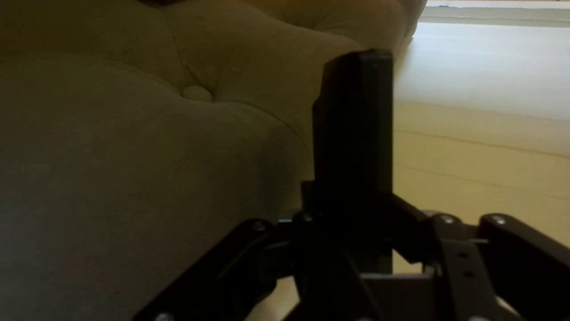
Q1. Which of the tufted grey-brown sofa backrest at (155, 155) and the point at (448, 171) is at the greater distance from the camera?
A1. The point at (448, 171).

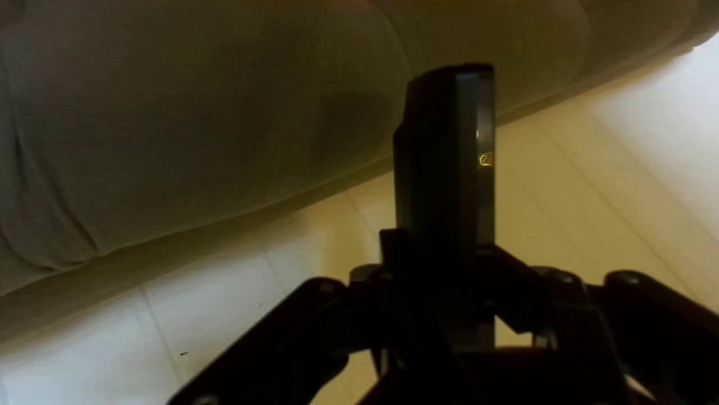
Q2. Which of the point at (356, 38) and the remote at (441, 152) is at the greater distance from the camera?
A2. The point at (356, 38).

